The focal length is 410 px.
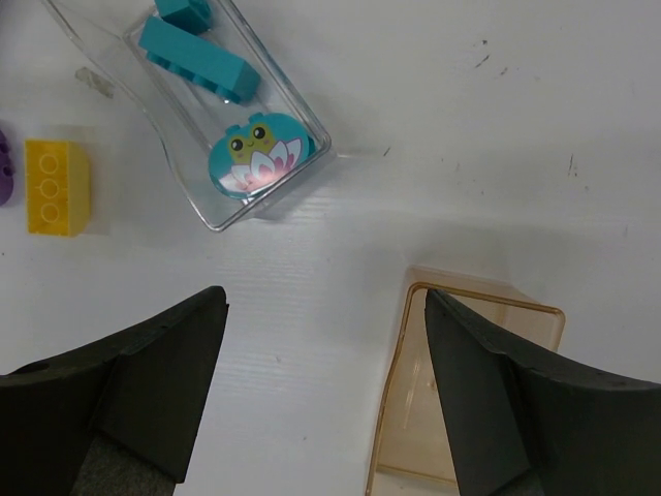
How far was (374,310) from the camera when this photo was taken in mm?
276

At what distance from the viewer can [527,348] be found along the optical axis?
89mm

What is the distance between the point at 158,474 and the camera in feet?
0.316

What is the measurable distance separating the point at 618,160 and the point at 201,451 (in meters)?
0.350

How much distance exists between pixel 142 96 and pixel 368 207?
171mm

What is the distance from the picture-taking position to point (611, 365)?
0.266 meters

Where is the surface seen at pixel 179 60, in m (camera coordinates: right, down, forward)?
(-0.093, -0.107, 0.233)

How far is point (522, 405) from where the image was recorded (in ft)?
0.229

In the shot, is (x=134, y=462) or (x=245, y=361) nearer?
(x=134, y=462)

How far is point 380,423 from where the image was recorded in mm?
284

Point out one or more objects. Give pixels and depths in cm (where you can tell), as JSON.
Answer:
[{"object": "tan-orange container", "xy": [415, 419], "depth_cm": 28.1}, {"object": "clear container", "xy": [183, 123]}]

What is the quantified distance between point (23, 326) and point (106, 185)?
12.9 centimetres

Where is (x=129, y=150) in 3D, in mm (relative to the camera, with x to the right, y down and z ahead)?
(-145, -65, 278)

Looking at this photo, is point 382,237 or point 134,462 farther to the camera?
point 382,237

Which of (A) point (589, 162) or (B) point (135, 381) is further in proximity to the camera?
(A) point (589, 162)

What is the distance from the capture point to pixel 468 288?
25.7cm

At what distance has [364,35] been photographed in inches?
10.05

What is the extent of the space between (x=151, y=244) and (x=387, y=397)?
0.649 ft
